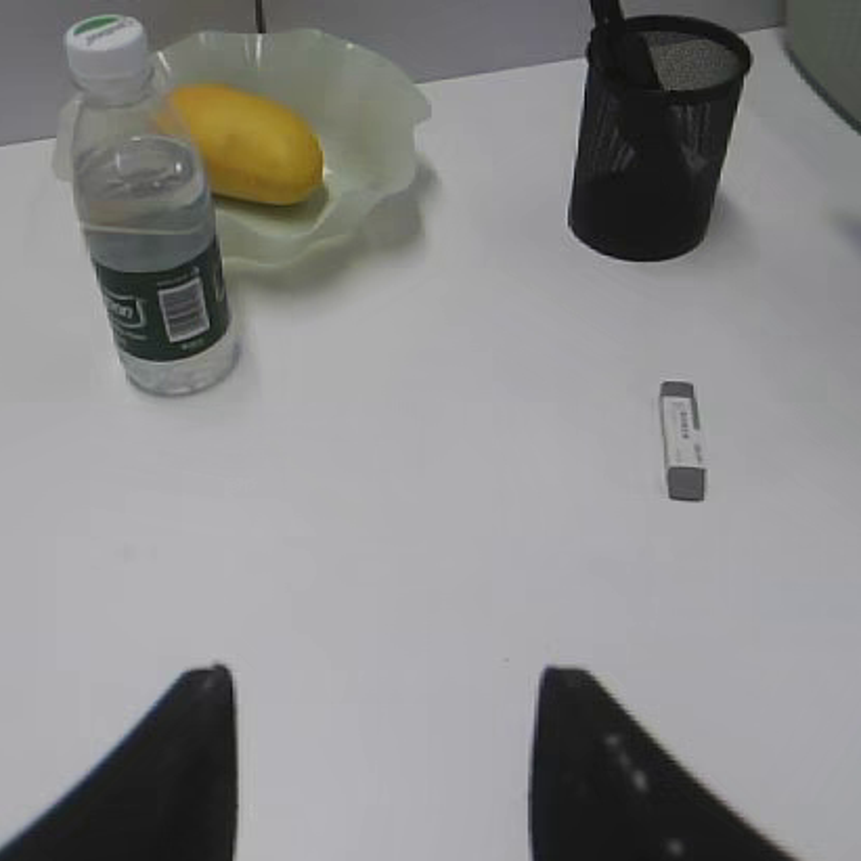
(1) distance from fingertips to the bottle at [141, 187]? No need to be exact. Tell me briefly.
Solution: The bottle at [141, 187] is located 34 cm from the end effector's fingertips.
